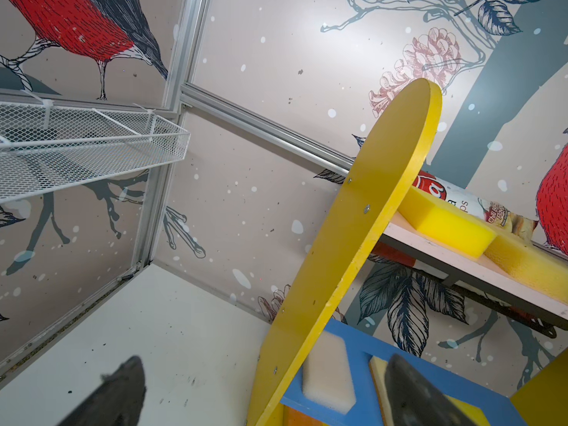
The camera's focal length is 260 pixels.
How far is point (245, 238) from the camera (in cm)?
66.5
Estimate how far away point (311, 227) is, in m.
0.622
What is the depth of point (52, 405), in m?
0.371
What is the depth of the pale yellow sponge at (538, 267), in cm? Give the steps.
True size ≈ 3.7 cm
Opposite edges: (528, 286), (547, 253)
Apparent size = sqrt((547 - 528)^2 + (286 - 253)^2) = 38 px
Distance = focal length * true size / apparent size = 260 * 3.7 / 38 = 25.3 cm
